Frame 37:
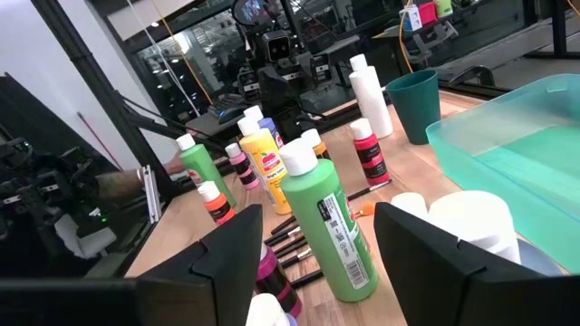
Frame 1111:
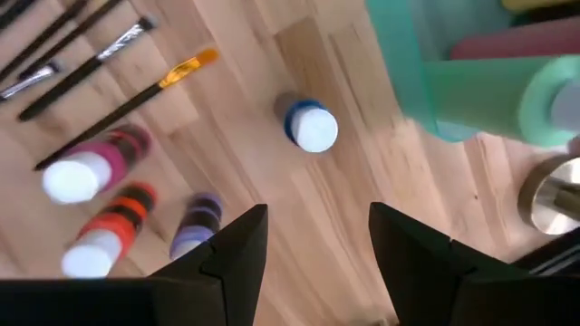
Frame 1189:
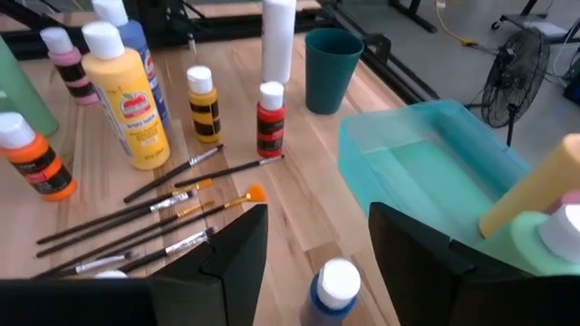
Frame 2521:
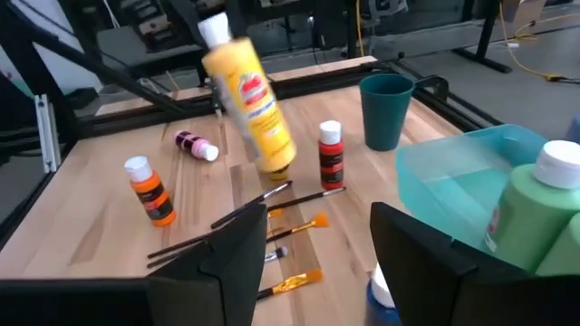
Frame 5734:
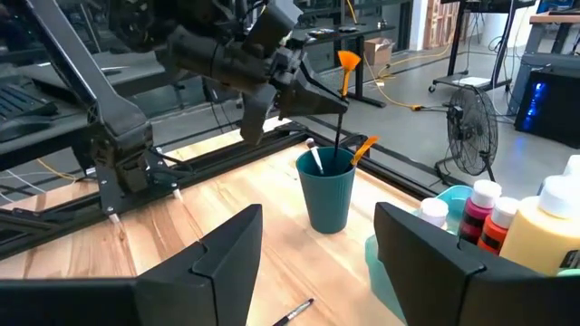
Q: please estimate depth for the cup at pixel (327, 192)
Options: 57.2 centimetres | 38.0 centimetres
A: 38.0 centimetres
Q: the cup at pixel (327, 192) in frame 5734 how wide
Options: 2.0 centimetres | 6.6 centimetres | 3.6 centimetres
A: 6.6 centimetres
